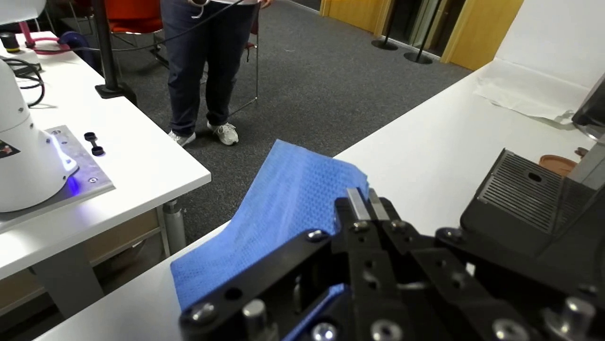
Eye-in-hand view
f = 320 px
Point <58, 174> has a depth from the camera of 59.7 centimeters.
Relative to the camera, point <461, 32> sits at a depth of 376.4 centimeters.
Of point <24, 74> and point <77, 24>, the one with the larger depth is point <77, 24>.
